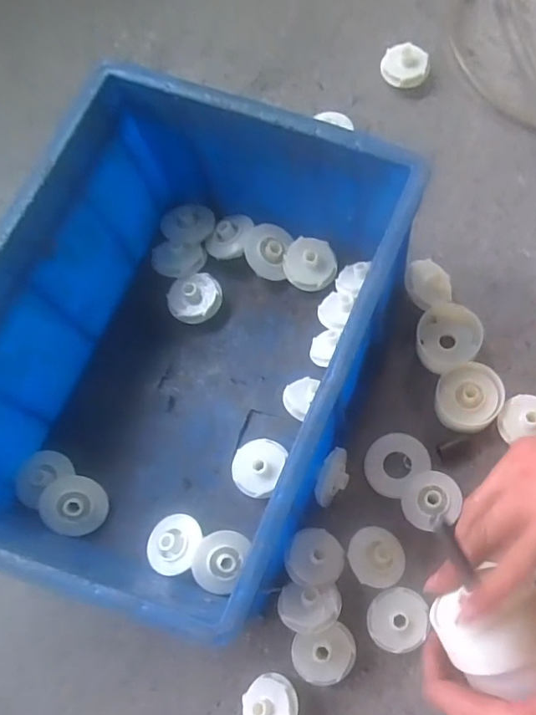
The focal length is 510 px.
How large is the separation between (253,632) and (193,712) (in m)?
0.084

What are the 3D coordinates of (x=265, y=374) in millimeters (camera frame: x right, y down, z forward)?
(3, 27, 529)

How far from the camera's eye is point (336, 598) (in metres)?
0.411

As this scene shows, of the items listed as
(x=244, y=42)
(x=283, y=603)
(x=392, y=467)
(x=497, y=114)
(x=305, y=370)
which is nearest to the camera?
(x=283, y=603)

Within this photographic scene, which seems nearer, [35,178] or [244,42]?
[35,178]

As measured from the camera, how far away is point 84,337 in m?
0.563

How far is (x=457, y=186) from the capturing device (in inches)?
23.81

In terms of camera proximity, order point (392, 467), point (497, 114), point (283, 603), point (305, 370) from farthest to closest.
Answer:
1. point (497, 114)
2. point (305, 370)
3. point (392, 467)
4. point (283, 603)

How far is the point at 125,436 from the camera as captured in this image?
0.531 m

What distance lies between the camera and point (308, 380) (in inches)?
19.75

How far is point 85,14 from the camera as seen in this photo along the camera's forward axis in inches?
31.64

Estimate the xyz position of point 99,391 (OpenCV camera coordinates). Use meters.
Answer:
(-0.161, 0.047, 0.553)

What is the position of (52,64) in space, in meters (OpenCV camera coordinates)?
(-0.244, -0.330, 0.781)

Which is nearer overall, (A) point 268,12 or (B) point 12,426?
(B) point 12,426

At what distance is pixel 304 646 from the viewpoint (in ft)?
1.288

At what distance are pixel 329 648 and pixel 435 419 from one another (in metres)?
0.236

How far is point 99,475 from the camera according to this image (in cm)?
52.3

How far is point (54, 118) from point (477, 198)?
51.2cm

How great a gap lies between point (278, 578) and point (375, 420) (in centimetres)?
17.5

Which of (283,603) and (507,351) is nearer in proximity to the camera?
(283,603)

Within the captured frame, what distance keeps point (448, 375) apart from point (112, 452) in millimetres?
339

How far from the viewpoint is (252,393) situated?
1.709 feet

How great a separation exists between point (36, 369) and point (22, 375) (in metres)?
0.014
